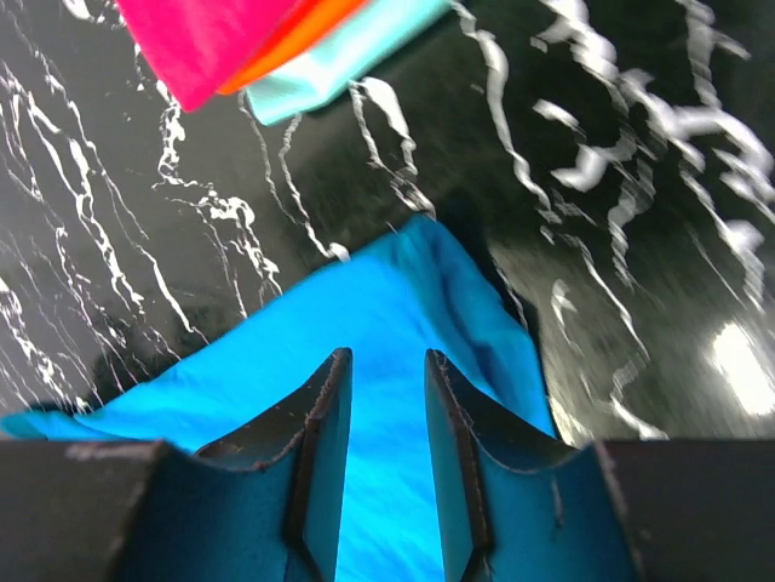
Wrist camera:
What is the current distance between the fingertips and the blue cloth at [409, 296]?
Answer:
The blue cloth at [409, 296] is 50 mm away.
